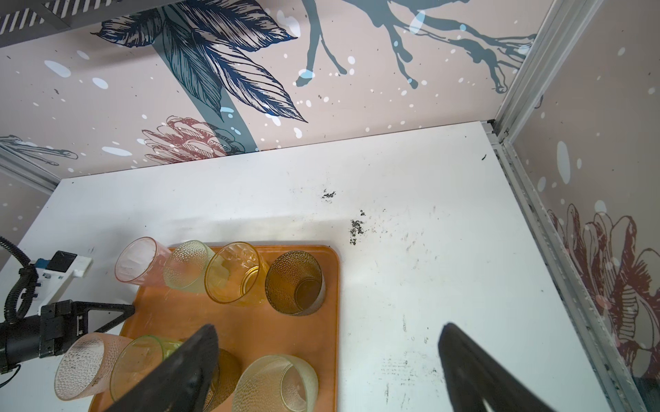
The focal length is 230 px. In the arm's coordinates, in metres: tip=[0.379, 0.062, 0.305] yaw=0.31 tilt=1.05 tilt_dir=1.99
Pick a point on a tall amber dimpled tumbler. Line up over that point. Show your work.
Tall amber dimpled tumbler: pixel (239, 255)
Where the gripper would land: (365, 353)
Error right in the image ≈ -0.184 m
Error up in the image ≈ 0.127 m
Image right, in the arm's axes = (cos(yaw), sin(yaw)) = (cos(0.31), sin(0.31)) = (0.952, 0.305)
Image up, in the arm's axes = (-sin(yaw), cos(yaw)) = (-0.305, 0.952)
Move = error right × image right + error up × image up = -0.184 × (0.952, 0.305) + 0.127 × (-0.305, 0.952) = (-0.214, 0.065) m
Target = tip + move = (0.379, 0.062) + (-0.214, 0.065) = (0.165, 0.127) m
Length of the move = √((-0.214)² + 0.065²) = 0.224 m
Lined up to begin with (within 0.02 m)? 0.224 ≥ 0.02, so no
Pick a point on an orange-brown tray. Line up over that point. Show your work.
Orange-brown tray: pixel (257, 332)
Where the gripper would land: (365, 353)
Error right in the image ≈ -0.169 m
Error up in the image ≈ 0.030 m
Image right, in the arm's axes = (cos(yaw), sin(yaw)) = (cos(0.31), sin(0.31)) = (0.952, 0.305)
Image up, in the arm's axes = (-sin(yaw), cos(yaw)) = (-0.305, 0.952)
Move = error right × image right + error up × image up = -0.169 × (0.952, 0.305) + 0.030 × (-0.305, 0.952) = (-0.170, -0.023) m
Target = tip + move = (0.379, 0.062) + (-0.170, -0.023) = (0.209, 0.039) m
Length of the move = √((-0.170)² + (-0.023)²) = 0.172 m
Lined up to begin with (within 0.02 m)? 0.172 ≥ 0.02, so no
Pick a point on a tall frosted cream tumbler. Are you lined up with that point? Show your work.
Tall frosted cream tumbler: pixel (83, 372)
Where the gripper would land: (365, 353)
Error right in the image ≈ -0.342 m
Error up in the image ≈ -0.016 m
Image right, in the arm's axes = (cos(yaw), sin(yaw)) = (cos(0.31), sin(0.31)) = (0.952, 0.305)
Image up, in the arm's axes = (-sin(yaw), cos(yaw)) = (-0.305, 0.952)
Move = error right × image right + error up × image up = -0.342 × (0.952, 0.305) + (-0.016) × (-0.305, 0.952) = (-0.321, -0.120) m
Target = tip + move = (0.379, 0.062) + (-0.321, -0.120) = (0.058, -0.058) m
Length of the move = √((-0.321)² + (-0.120)²) = 0.343 m
Lined up (within 0.02 m)? 0.343 ≥ 0.02, so no
